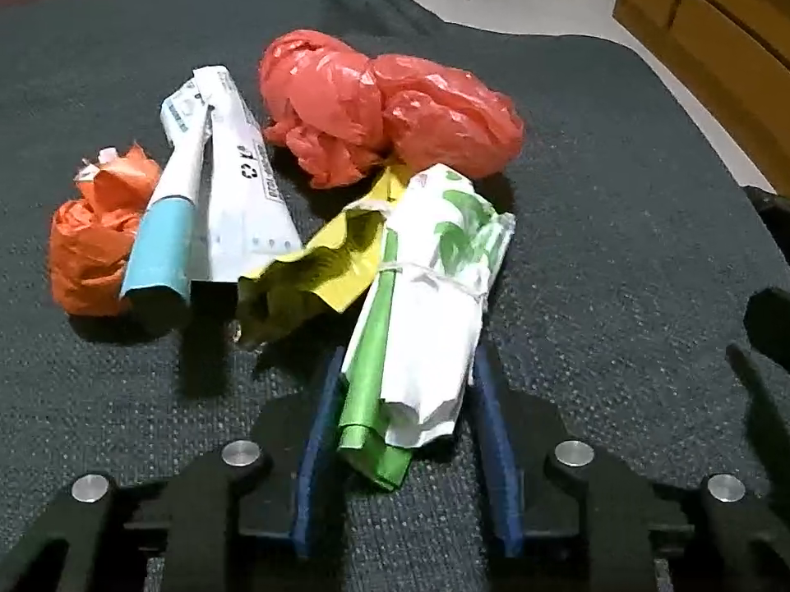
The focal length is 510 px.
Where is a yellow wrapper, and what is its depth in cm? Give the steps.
Location: (321, 271)
Edges: (311, 237), (360, 297)
Span in pixels = sqrt((360 - 311)**2 + (297 - 237)**2) = 77 px
Real span ~ 1.9 cm
Distance = focal length * real span / span in pixels = 510 * 1.9 / 77 = 12.6 cm
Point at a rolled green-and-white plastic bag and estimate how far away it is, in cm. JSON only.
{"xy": [423, 320], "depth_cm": 11.7}
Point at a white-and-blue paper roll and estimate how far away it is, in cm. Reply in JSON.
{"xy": [161, 240], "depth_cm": 11.0}
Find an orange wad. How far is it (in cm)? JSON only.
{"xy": [94, 238], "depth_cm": 11.6}
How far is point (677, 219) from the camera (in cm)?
17.1
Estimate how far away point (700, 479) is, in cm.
10.9
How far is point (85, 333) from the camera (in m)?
0.133
